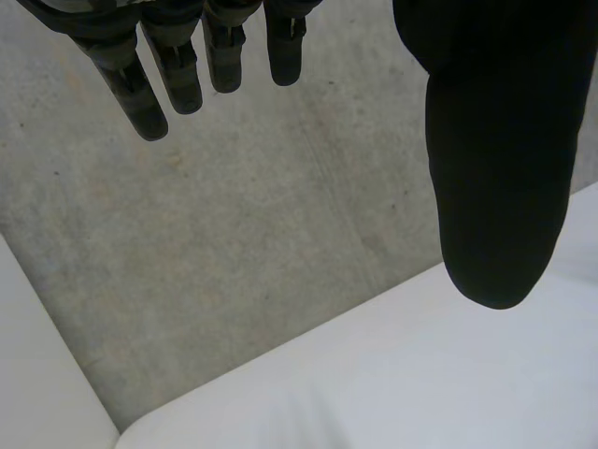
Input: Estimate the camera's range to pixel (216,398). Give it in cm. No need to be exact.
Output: 65
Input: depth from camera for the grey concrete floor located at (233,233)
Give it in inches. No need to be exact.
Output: 27
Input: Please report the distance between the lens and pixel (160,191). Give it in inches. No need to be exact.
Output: 26
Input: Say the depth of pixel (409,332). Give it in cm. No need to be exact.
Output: 62
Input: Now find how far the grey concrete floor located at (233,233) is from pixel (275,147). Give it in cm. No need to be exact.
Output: 18
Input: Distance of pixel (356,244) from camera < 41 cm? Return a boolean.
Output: false
